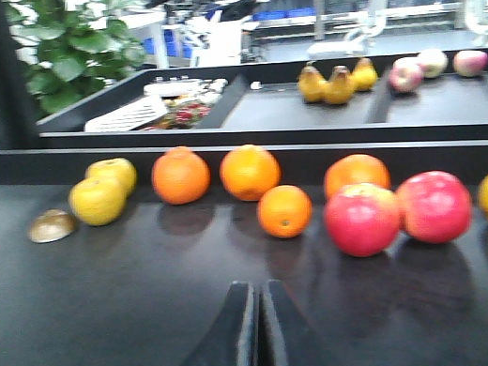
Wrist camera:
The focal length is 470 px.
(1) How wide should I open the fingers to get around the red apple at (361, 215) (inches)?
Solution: About 3.6 inches.
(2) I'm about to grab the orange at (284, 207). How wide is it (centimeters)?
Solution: About 7.5 centimeters.
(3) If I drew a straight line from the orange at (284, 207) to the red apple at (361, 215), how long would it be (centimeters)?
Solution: About 11.1 centimeters.
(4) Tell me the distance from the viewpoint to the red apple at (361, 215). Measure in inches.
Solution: About 22.3 inches.
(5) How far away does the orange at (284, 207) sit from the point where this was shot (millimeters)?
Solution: About 631 millimeters.
